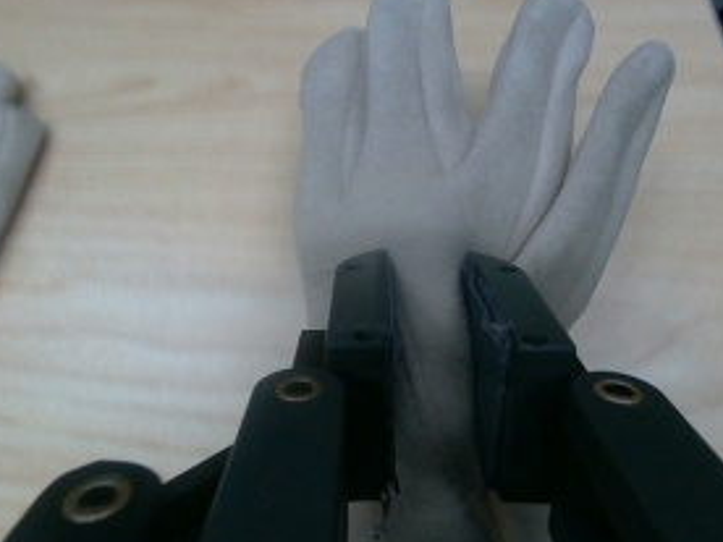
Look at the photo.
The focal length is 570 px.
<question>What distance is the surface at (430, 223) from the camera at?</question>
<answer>10.5 cm</answer>
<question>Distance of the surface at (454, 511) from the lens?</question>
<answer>8.3 cm</answer>
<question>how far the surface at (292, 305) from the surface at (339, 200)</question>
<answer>6.1 cm</answer>
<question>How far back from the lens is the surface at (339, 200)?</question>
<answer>11.8 cm</answer>
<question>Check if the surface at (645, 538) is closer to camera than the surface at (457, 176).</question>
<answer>yes</answer>
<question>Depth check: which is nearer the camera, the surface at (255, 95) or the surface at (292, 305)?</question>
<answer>the surface at (292, 305)</answer>
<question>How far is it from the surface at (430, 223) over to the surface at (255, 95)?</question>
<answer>14.1 cm</answer>
